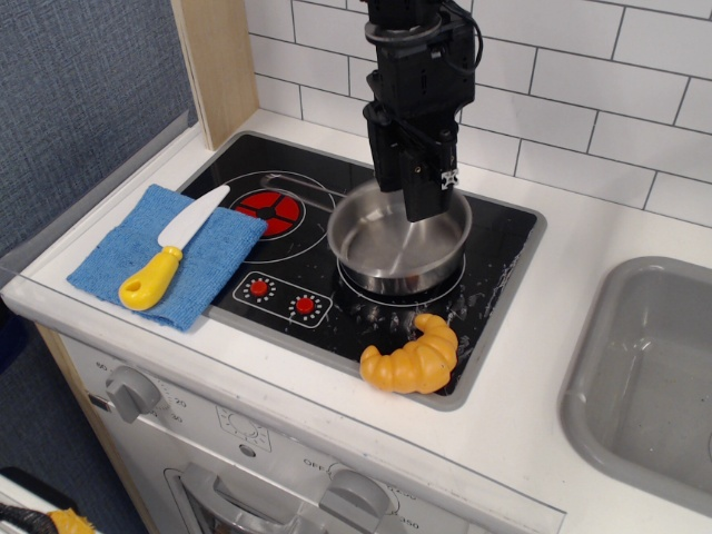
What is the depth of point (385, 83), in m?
0.369
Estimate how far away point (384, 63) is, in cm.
36.1
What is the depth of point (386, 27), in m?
0.343
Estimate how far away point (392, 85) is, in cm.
36.0
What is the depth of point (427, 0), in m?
0.338
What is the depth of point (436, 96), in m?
0.366
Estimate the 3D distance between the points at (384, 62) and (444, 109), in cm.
4.1
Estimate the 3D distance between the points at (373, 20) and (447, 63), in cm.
4.5
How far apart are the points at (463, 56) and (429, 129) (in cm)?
4.5
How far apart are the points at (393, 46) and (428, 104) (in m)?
0.041
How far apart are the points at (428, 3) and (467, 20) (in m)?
0.026
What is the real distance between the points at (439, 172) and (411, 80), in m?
0.051
